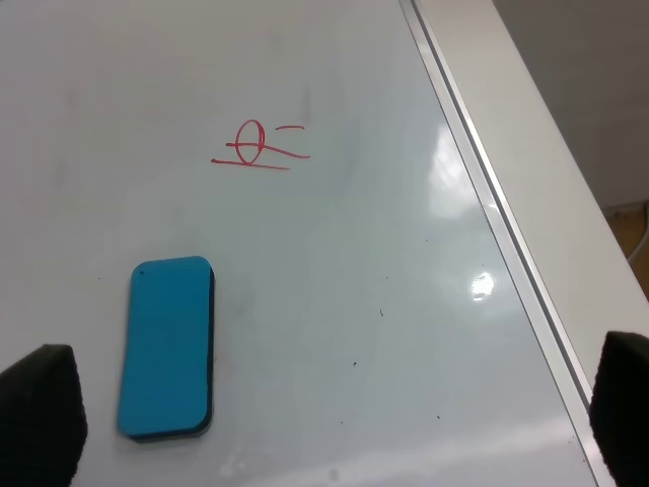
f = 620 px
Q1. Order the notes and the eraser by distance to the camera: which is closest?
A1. It looks like the eraser is nearer.

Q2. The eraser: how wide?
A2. Maybe 2.1 inches.

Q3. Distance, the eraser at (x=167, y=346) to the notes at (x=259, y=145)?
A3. Somewhere around 7.3 inches.

